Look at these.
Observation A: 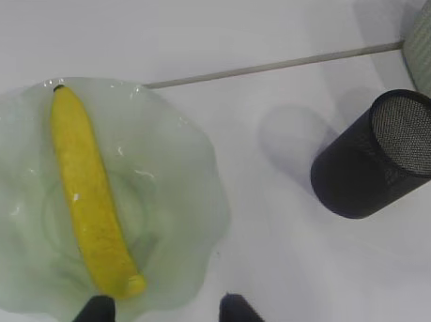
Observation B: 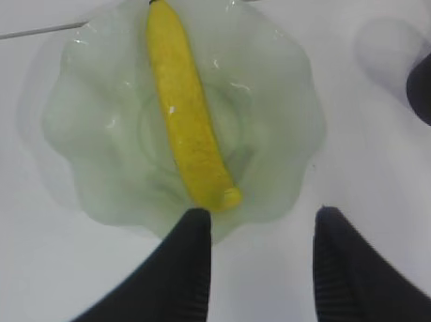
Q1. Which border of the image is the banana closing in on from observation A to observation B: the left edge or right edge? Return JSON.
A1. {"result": "right edge"}

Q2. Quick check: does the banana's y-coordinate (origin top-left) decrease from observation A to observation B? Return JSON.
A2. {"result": "yes"}

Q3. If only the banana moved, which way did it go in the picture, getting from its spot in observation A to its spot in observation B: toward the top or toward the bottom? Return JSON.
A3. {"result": "toward the top"}

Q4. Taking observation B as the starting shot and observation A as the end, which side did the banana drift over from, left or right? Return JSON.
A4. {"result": "right"}

